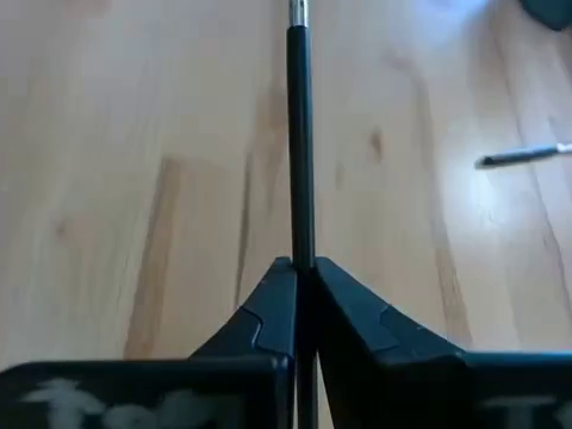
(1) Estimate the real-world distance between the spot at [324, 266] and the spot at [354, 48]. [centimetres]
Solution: approx. 22.1 centimetres
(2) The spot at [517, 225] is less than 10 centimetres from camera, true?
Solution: no
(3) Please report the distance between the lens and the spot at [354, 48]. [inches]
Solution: approx. 10.8 inches
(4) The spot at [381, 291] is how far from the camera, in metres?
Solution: approx. 0.212 metres
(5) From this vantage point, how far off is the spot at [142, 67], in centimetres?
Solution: approx. 20.1 centimetres
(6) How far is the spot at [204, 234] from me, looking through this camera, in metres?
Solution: approx. 0.183 metres
